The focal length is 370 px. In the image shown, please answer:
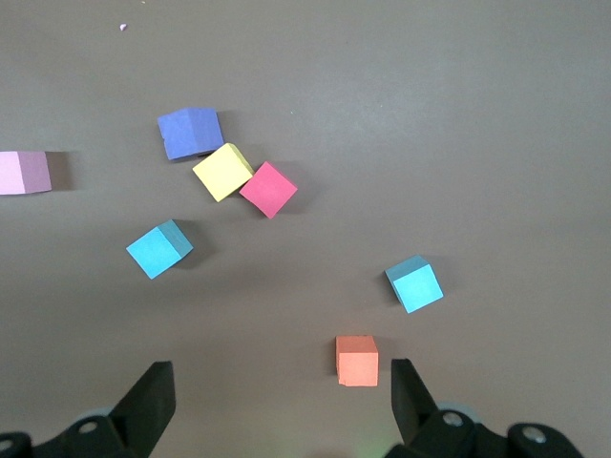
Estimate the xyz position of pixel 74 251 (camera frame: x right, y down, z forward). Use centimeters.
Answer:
(-37.6, 3.4, 59.2)

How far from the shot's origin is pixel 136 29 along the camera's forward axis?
0.53 meters

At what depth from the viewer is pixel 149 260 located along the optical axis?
1.762 feet

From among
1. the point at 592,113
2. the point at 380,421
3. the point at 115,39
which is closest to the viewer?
the point at 115,39

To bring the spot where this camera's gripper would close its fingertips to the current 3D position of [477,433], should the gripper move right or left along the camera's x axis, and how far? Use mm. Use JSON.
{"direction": "right", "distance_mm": 57}

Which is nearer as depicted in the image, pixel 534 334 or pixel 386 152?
pixel 386 152

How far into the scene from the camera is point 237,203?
0.59 m

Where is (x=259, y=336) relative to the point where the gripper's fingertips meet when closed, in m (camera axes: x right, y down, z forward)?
(-0.072, 0.121, 0.466)

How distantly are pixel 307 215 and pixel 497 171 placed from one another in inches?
12.20

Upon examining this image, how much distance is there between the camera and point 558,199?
59.4 centimetres

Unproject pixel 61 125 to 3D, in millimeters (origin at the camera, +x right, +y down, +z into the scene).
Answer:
(-374, -160, 556)

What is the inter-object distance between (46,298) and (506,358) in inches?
31.20

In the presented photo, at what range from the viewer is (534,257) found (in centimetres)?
61.3

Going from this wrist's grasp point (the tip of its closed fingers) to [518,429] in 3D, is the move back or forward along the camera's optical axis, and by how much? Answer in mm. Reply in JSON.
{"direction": "back", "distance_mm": 66}

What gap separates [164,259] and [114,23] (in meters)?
0.35

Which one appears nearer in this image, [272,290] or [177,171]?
[177,171]

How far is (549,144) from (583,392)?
45.5 cm

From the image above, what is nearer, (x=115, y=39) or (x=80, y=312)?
(x=115, y=39)

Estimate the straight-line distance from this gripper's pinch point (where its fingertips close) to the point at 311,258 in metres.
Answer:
0.44

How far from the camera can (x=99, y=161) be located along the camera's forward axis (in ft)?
1.86

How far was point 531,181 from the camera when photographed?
1.927ft

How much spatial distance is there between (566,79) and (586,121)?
0.241 feet

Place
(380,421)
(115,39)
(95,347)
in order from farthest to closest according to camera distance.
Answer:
(380,421)
(95,347)
(115,39)

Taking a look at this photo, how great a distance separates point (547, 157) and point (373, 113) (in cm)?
28.7

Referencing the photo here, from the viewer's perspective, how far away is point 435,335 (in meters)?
0.64

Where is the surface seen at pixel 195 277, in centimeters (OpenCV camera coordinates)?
(-18.5, 7.7, 60.8)

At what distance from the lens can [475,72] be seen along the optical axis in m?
0.55
